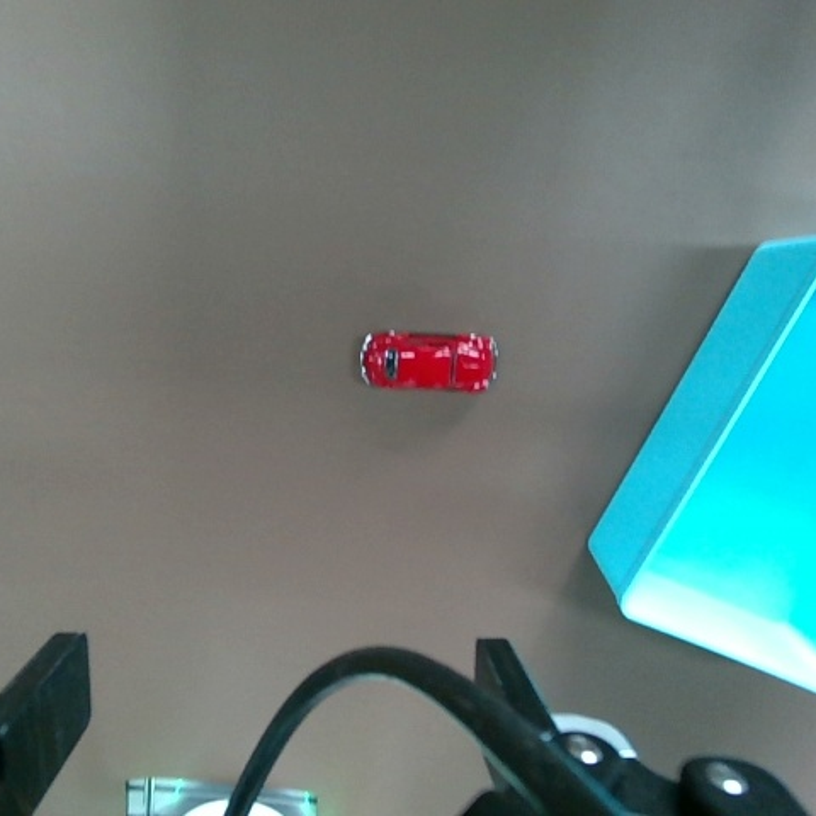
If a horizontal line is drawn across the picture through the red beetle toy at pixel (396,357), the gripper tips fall below it.
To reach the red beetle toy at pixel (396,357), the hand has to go right.
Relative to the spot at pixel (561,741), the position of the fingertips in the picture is higher.
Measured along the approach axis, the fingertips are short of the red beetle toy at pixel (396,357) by 0.318m.
